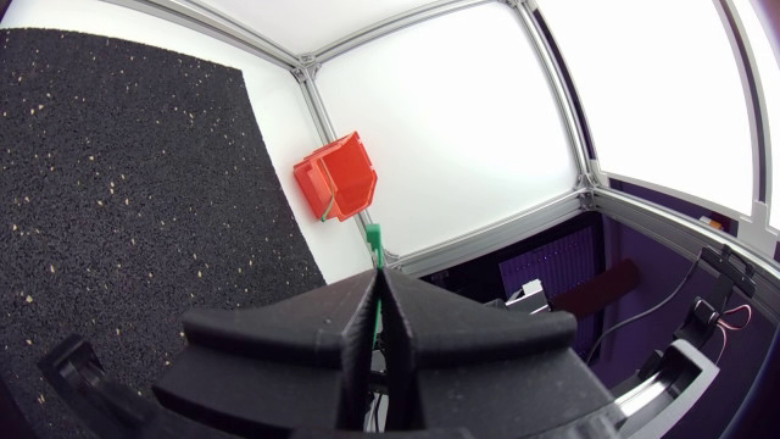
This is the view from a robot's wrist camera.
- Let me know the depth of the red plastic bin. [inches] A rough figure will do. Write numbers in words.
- twenty-nine inches
